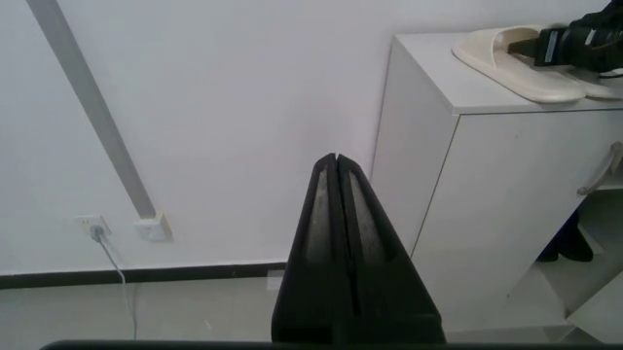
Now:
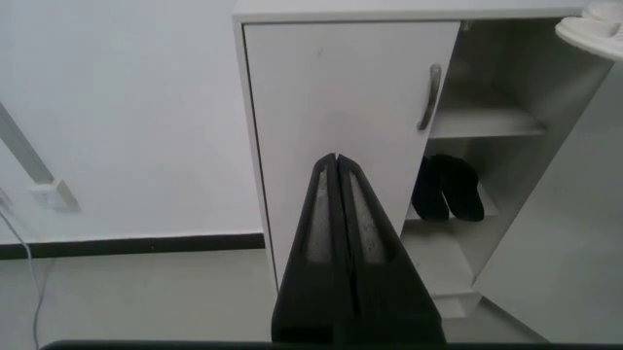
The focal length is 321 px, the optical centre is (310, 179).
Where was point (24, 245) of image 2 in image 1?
[119, 271]
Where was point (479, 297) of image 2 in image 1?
[572, 329]
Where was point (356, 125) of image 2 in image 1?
[525, 193]
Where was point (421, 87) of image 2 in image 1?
[596, 161]
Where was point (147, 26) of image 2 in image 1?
[281, 79]
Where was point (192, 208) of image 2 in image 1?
[282, 238]
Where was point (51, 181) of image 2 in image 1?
[153, 216]
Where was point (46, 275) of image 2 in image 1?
[136, 300]
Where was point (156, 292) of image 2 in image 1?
[245, 318]
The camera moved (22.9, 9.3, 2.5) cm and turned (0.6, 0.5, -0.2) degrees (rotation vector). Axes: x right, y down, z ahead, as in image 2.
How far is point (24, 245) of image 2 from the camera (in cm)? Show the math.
Same point in image 1: (119, 271)
Lens distortion: small
With the camera's turn undone = (119, 271) rotated by (-0.6, -0.5, 0.2) degrees = (114, 274)
Shift in x = 114 − 24 = 90 px
Pixels from centre = 114 − 310 = -196 px
Depth = (focal length × move right − pixels from centre × move ahead) ÷ shift = (321 × 22.9 − (-196) × 2.5) ÷ 90 = (7350.9 − (-490)) ÷ 90 = 7840.9 ÷ 90 = 87.1 cm
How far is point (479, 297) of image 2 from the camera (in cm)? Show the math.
Same point in image 1: (572, 329)
Lens distortion: small
With the camera's turn undone = (572, 329) rotated by (-0.6, -0.5, 0.2) degrees = (568, 333)
Shift in x = 568 − 479 = 89 px
Pixels from centre = 568 − 310 = 258 px
Depth = (focal length × move right − pixels from centre × move ahead) ÷ shift = (321 × 22.9 − 258 × 2.5) ÷ 89 = (7350.9 − 645) ÷ 89 = 6705.9 ÷ 89 = 75.3 cm
